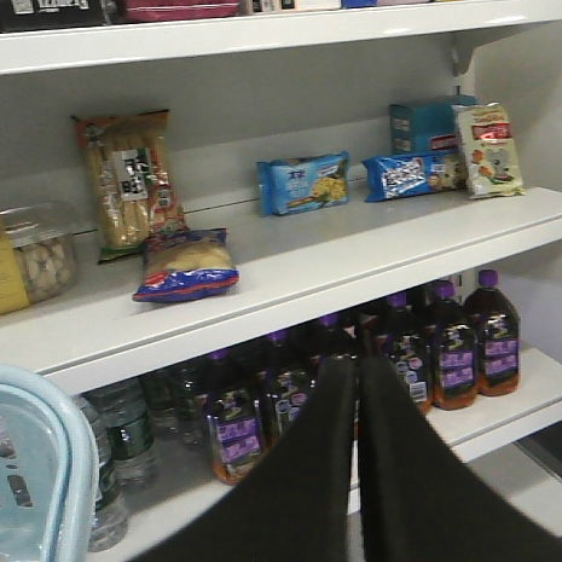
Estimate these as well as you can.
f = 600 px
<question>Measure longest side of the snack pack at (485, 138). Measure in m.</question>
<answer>0.15 m, roughly.</answer>
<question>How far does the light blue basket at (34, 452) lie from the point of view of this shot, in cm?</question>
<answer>It's about 27 cm away.</answer>
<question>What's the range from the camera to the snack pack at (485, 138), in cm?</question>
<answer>It's roughly 96 cm from the lens.</answer>
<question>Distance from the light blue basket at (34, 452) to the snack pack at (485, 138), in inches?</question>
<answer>Somewhere around 32 in.</answer>
